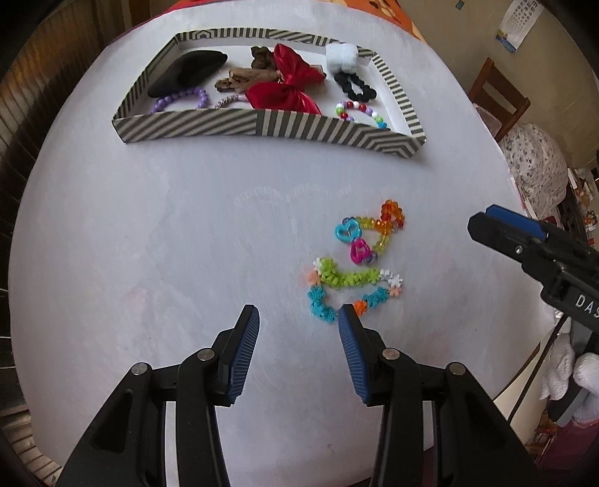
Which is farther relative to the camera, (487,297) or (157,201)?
(487,297)

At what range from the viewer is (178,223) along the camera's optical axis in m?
0.163

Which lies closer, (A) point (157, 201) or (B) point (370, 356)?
(B) point (370, 356)

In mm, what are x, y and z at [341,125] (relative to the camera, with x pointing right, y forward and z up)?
(39, 188, 116)

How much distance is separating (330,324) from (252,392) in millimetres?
79

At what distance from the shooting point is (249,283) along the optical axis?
0.540 ft

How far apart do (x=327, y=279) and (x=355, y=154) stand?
13.8 cm

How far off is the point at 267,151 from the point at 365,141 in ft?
0.329

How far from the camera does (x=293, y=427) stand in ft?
0.462

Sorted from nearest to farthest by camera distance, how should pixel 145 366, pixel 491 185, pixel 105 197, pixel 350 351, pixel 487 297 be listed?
pixel 145 366
pixel 350 351
pixel 105 197
pixel 487 297
pixel 491 185

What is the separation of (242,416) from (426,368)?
137mm

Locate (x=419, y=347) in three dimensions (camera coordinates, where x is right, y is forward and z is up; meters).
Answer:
(0.111, 0.180, -0.089)

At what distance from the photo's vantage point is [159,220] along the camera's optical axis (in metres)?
0.160

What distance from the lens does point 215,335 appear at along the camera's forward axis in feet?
0.489

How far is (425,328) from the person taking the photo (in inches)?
7.34

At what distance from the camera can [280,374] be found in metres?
0.152

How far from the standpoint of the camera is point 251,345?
0.101 meters

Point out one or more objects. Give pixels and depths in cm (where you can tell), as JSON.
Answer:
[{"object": "tray", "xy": [262, 127], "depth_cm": 18.9}, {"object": "bracelets", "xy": [358, 278]}]
